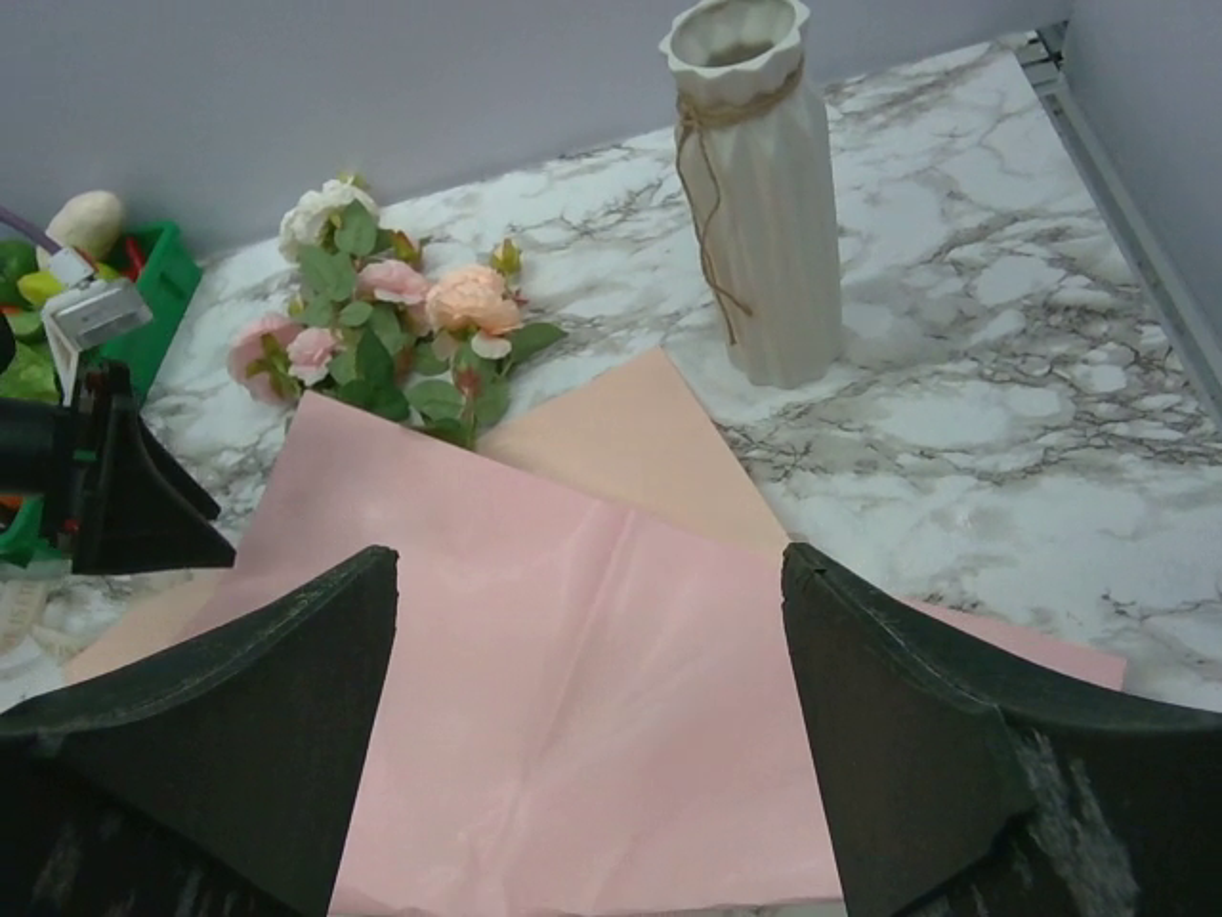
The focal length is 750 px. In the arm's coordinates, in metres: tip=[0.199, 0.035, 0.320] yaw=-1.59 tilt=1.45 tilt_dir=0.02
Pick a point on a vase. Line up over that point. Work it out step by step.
Vase: pixel (753, 151)
Spot straight below the gripper: (772, 799)
Error right in the picture ≈ 0.046 m, after correcting for the viewing angle (in raw pixels, the point is left of the landing spot)
Error up in the picture ≈ 0.261 m
Picture right, in the arm's axes = (cos(yaw), sin(yaw)) = (cos(-1.59), sin(-1.59)) = (-0.019, -1.000)
Picture up, in the arm's axes = (-sin(yaw), cos(yaw)) = (1.000, -0.019)
Move = error right · picture right + error up · picture up = 0.046 · (-0.019, -1.000) + 0.261 · (1.000, -0.019) = (0.260, -0.051) m
New position = tip + move = (0.199, 0.035) + (0.260, -0.051) = (0.459, -0.016) m
Distance to move = √(0.260² + (-0.051)²) = 0.265 m
Lined up already (within 0.02 m)? 0.265 ≥ 0.02, so no
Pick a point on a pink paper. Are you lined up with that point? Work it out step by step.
Pink paper: pixel (587, 749)
Spot straight below the gripper: (772, 799)
Error right in the picture ≈ -0.105 m
Error up in the picture ≈ 0.033 m
Picture right, in the arm's axes = (cos(yaw), sin(yaw)) = (cos(-1.59), sin(-1.59)) = (-0.019, -1.000)
Picture up, in the arm's axes = (-sin(yaw), cos(yaw)) = (1.000, -0.019)
Move = error right · picture right + error up · picture up = -0.105 · (-0.019, -1.000) + 0.033 · (1.000, -0.019) = (0.035, 0.104) m
New position = tip + move = (0.199, 0.035) + (0.035, 0.104) = (0.234, 0.139) m
Distance to move = √(0.035² + 0.104²) = 0.110 m
Lined up (within 0.02 m)? 0.110 ≥ 0.02, so no
